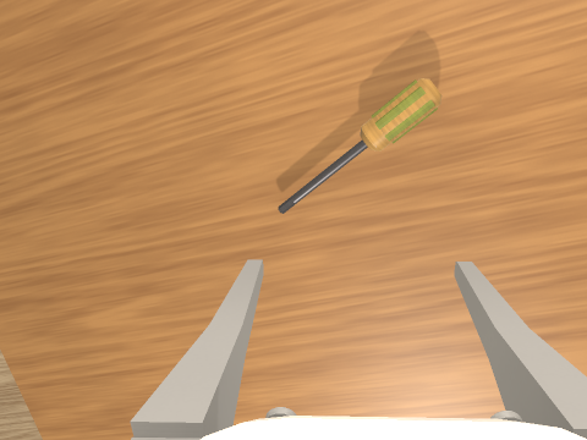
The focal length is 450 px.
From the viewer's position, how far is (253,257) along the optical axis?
27.1cm

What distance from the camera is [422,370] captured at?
262mm

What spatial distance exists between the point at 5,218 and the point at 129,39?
15.2 centimetres

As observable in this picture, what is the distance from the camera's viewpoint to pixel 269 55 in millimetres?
236

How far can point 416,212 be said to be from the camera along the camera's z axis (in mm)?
237

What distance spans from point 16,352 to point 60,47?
223 mm

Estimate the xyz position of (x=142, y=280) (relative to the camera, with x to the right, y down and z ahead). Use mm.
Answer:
(-96, 39, 297)

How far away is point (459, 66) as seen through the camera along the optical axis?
0.698ft

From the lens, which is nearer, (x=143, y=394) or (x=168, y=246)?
(x=168, y=246)

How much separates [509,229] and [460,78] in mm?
80

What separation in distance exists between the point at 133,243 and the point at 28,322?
0.11 m

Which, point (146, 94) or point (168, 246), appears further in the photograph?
point (168, 246)

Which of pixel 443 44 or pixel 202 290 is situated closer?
pixel 443 44

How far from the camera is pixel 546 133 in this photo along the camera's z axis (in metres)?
0.21

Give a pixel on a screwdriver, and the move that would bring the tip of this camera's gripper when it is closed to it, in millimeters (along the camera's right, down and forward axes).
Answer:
[382,130], offset (21, -58, 67)

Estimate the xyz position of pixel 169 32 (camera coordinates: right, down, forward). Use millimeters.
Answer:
(-66, -101, 247)

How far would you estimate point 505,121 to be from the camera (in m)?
0.21

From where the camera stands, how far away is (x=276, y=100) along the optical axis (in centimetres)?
24.1
